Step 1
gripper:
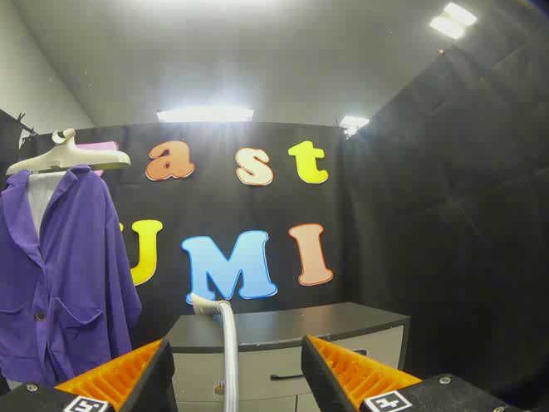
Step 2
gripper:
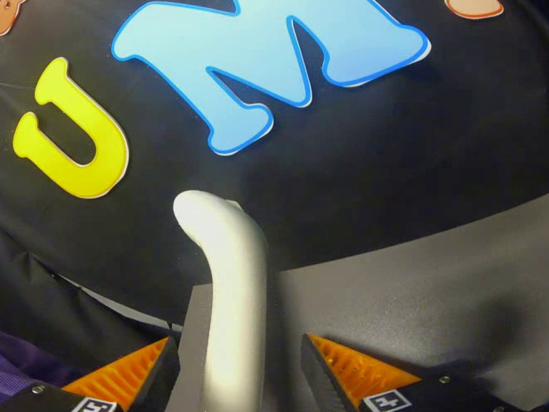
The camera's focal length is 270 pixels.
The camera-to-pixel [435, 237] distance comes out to 0.17m.
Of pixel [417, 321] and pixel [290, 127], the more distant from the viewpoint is pixel [290, 127].
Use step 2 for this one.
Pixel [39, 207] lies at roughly 0.55m from the camera.
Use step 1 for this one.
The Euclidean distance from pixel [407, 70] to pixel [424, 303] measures 2.72m.
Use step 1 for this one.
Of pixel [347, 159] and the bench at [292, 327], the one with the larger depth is pixel [347, 159].
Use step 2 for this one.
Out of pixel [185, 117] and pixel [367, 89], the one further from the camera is pixel [185, 117].
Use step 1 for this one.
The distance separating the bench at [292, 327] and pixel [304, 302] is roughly 0.50m.
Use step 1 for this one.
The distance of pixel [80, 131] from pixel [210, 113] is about 1.98m.
